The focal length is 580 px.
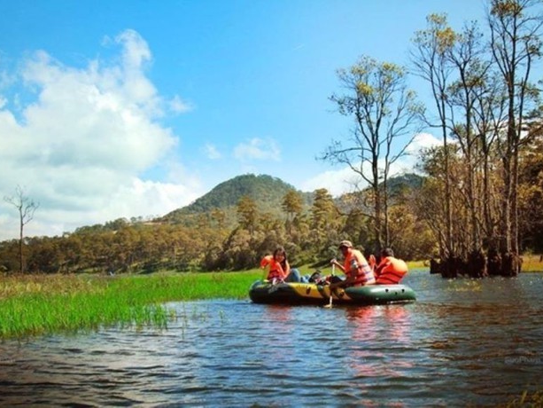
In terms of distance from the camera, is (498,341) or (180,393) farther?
(498,341)

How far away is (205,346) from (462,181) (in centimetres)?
3031

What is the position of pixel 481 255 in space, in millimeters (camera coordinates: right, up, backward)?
(10945, -2703, -29699)

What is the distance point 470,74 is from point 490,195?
7157mm

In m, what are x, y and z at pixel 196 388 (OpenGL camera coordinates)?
(-0.81, -1.98, -6.20)

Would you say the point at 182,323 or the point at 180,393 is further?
the point at 182,323

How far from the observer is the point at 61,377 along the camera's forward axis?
279 inches

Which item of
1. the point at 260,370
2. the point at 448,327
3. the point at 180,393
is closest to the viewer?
the point at 180,393

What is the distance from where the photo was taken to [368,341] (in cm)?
912

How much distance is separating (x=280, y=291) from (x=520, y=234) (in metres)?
35.9

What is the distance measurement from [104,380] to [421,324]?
6533mm

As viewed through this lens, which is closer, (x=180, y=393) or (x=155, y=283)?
(x=180, y=393)

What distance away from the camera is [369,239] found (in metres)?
75.5

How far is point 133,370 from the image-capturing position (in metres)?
7.38

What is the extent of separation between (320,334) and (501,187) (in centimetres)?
3093

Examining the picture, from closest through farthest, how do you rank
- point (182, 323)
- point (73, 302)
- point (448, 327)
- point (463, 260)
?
point (448, 327) < point (182, 323) < point (73, 302) < point (463, 260)

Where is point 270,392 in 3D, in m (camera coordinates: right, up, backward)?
(-0.01, -1.92, -5.88)

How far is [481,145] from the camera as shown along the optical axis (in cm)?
3856

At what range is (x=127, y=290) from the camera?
21577 mm

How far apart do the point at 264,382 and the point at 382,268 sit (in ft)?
38.0

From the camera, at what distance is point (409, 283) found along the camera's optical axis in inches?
1183

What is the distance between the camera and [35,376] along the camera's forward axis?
7.20m

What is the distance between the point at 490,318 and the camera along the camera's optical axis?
11381mm
